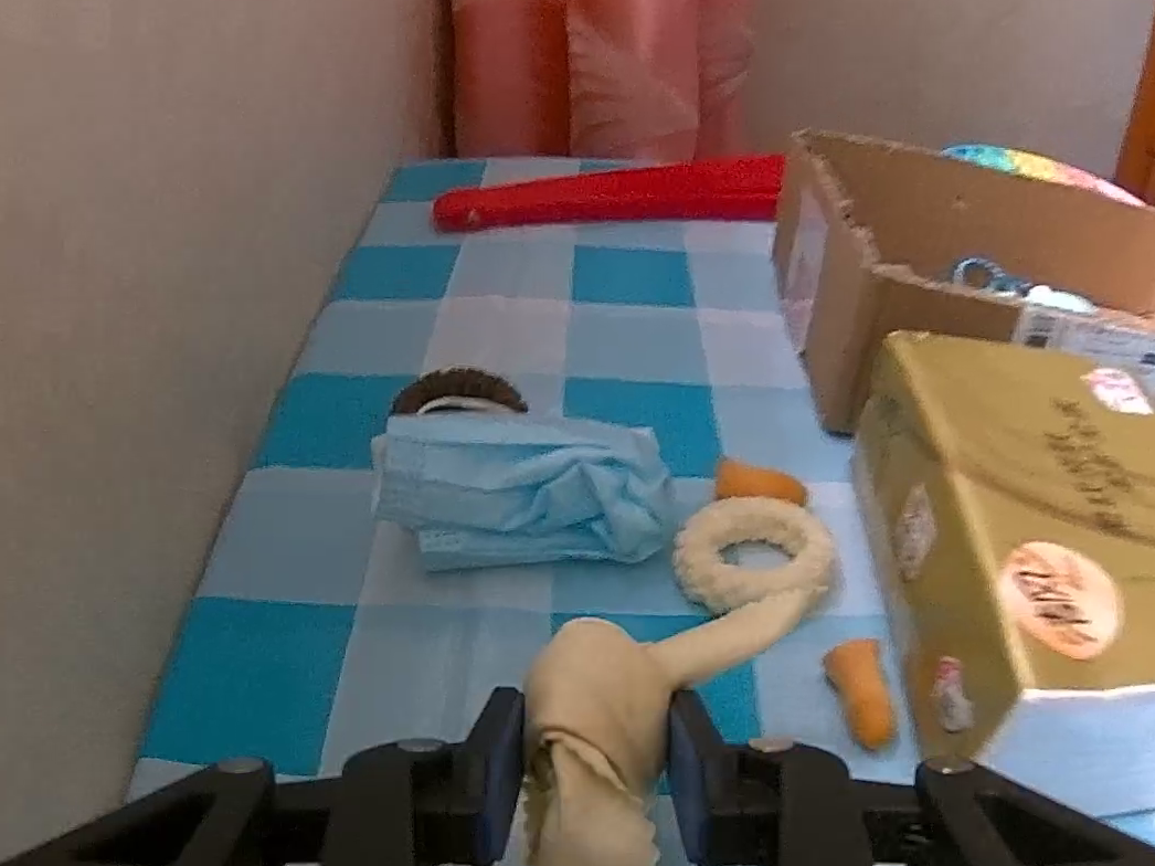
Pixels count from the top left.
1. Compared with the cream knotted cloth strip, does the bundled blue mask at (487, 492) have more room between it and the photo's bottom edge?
yes
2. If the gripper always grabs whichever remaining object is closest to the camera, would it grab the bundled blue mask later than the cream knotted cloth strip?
yes
